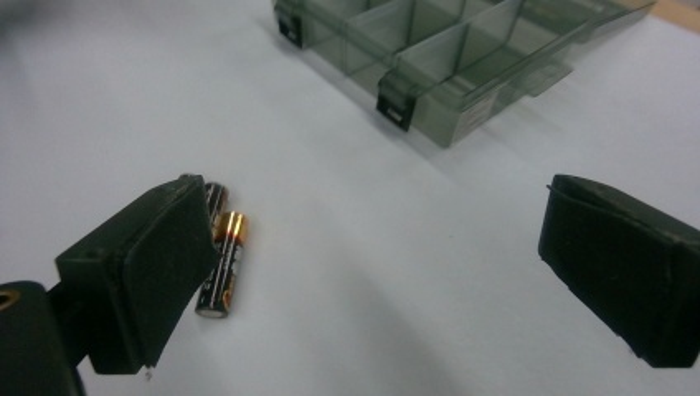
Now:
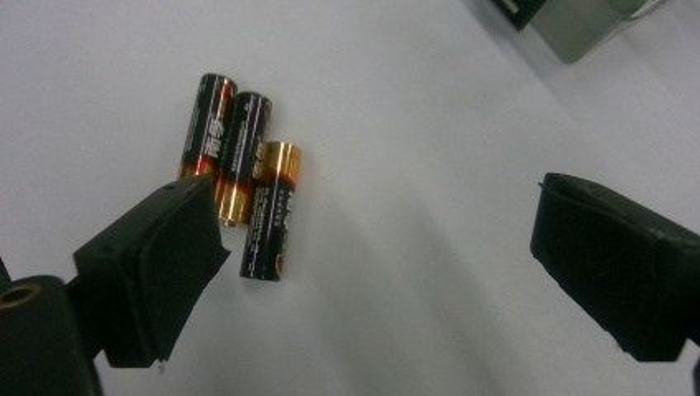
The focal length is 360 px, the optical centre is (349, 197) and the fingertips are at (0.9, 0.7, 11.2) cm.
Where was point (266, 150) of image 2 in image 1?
[221, 219]
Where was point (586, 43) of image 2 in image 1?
[449, 132]
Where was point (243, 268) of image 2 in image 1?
[198, 302]
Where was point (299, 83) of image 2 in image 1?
[250, 177]
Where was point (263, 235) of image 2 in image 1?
[214, 275]
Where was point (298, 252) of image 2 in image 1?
[245, 294]
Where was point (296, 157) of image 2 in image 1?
[244, 223]
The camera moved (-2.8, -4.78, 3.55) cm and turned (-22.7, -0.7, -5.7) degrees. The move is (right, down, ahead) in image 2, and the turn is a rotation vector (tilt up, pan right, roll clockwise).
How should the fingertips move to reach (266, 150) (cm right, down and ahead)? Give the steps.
Same point in image 1: (221, 219)
Lens distortion: small
With the camera's turn undone = (221, 219) rotated by (22.7, 0.7, 5.7) degrees = (224, 58)
Disparity in y = 58 - 150 = -92 px
Pixels from centre = 58 - 197 = -139 px
Depth = (focal length * move down - pixels from centre * move ahead) / disparity = (360 * (-4.78) - (-139) * 3.55) / (-92) = (-1720.8 - (-493.45)) / (-92) = -1227.35 / (-92) = 13.3 cm
Right of the camera = (x - centre x) * depth / focal length = (266 - 349) * 13.3 / 360 = -3.1 cm
Down from the camera = (y - centre y) * depth / focal length = (150 - 197) * 13.3 / 360 = -1.7 cm
From the fingertips = (right, down, depth) - fingertips = (-3.1, -1.7, 13.3) - (0.9, 0.7, 11.2) = (-4.0, -2.4, 2.1) cm
Between the fingers? no
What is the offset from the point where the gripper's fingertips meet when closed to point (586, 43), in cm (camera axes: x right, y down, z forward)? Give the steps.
Same point in image 1: (449, 132)
Lens distortion: small
With the camera's turn undone = (449, 132) rotated by (22.7, 0.7, 5.7) degrees = (486, -23)
Disparity in x = 486 - 586 = -100 px
Pixels from centre = 486 - 349 = 137 px
Depth = (focal length * move right - pixels from centre * move ahead) / disparity = (360 * (-2.8) - 137 * 3.55) / (-100) = (-1008 - 486.35) / (-100) = -1494.35 / (-100) = 14.9 cm
Right of the camera = (x - centre x) * depth / focal length = (586 - 349) * 14.9 / 360 = 9.8 cm
Down from the camera = (y - centre y) * depth / focal length = (43 - 197) * 14.9 / 360 = -6.4 cm
From the fingertips = (right, down, depth) - fingertips = (9.8, -6.4, 14.9) - (0.9, 0.7, 11.2) = (8.9, -7.1, 3.7) cm
Between the fingers? no
